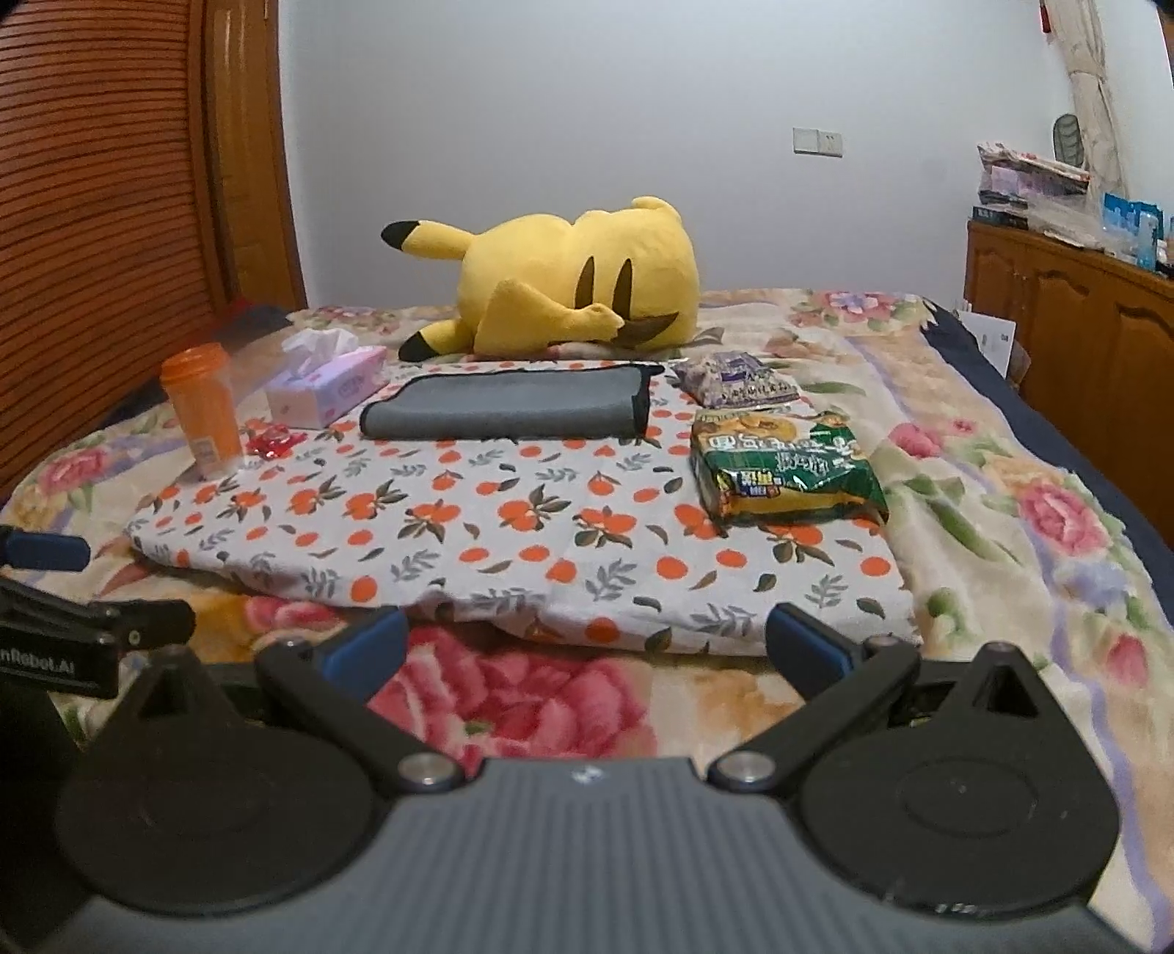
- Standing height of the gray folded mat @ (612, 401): 3.2 cm
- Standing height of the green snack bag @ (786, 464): 4.5 cm
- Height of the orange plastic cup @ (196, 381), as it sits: 13.2 cm
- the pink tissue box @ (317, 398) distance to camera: 57.8 cm
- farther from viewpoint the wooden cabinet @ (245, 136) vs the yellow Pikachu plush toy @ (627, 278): the wooden cabinet
